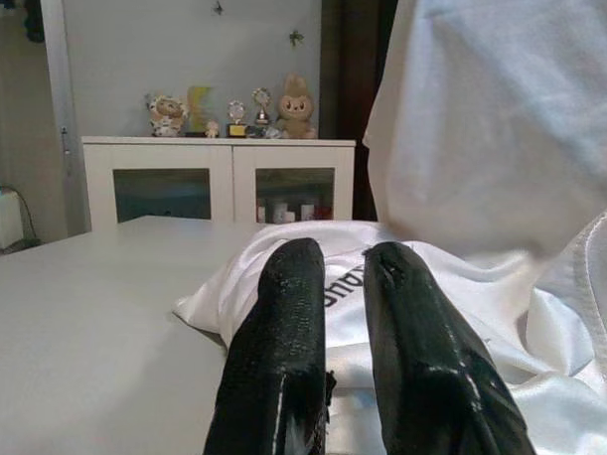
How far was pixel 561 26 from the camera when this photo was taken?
0.731 feet

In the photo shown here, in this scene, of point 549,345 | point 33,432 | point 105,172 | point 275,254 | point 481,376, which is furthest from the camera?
point 105,172

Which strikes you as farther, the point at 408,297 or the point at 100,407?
the point at 100,407

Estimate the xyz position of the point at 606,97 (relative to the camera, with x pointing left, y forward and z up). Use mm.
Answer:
(-157, 204, 67)

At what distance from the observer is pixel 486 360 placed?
63 millimetres

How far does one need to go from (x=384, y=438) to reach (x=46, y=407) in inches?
11.25

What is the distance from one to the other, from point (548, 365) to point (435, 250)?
0.096 m

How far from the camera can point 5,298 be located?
467mm

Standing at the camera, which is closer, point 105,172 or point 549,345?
point 549,345

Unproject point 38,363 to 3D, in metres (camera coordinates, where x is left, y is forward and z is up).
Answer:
(0.215, 0.325, -0.110)

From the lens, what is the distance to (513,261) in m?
0.253

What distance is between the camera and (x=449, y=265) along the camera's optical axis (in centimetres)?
25.1

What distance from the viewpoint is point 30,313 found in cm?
42.5

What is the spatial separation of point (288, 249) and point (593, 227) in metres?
0.177

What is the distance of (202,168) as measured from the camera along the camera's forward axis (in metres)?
1.075

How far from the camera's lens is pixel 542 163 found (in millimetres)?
233

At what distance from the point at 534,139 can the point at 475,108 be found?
0.140 ft

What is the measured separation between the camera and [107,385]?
292 millimetres

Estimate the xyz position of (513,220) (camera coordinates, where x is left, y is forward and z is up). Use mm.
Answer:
(-135, 256, 5)

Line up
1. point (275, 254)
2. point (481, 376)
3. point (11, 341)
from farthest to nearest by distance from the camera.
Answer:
1. point (11, 341)
2. point (275, 254)
3. point (481, 376)

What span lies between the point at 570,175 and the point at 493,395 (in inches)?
7.89

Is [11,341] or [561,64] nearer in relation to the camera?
[561,64]

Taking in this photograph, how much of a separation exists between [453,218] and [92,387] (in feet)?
0.941
